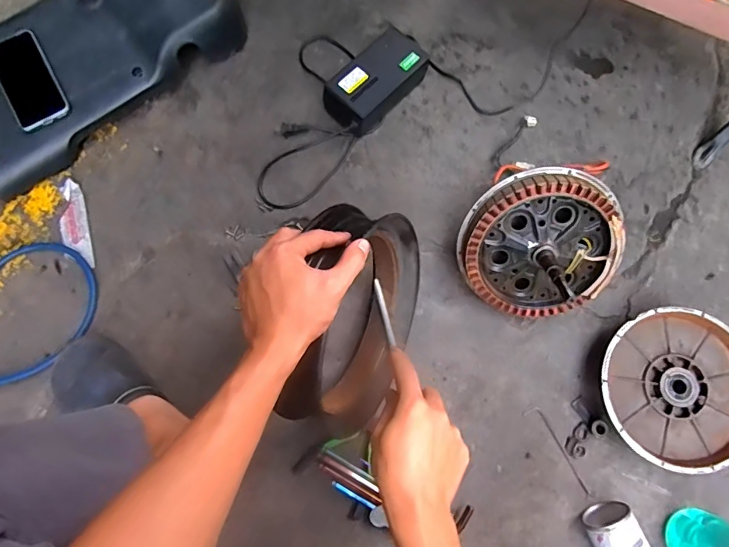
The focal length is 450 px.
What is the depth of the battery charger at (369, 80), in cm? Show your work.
Opposite edges: (334, 119), (417, 43)
Real size ≈ 18.3 cm
Apparent size = √((417 - 334)² + (119 - 43)²) = 113 px
Distance from the camera = focal length · real size / apparent size = 450 · 18.3 / 113 = 72.9 cm
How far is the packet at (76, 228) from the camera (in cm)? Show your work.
Opposite edges: (78, 183), (91, 267)
Real size ≈ 13.4 cm
Apparent size = √((91 - 78)² + (267 - 183)²) = 85 px
Distance from the camera = focal length · real size / apparent size = 450 · 13.4 / 85 = 70.9 cm
